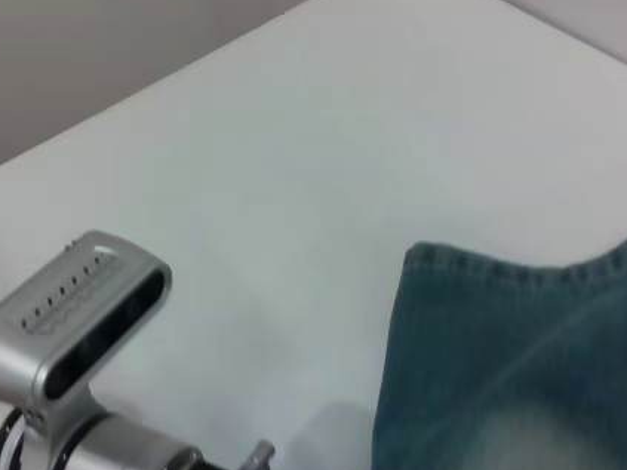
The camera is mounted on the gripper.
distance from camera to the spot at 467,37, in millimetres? 770mm
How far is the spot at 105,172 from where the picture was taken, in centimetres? 79.2cm
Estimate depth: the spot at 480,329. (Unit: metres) 0.541m
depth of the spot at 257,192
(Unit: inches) 27.8in
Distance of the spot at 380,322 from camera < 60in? yes
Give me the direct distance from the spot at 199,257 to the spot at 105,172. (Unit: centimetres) 17.1cm
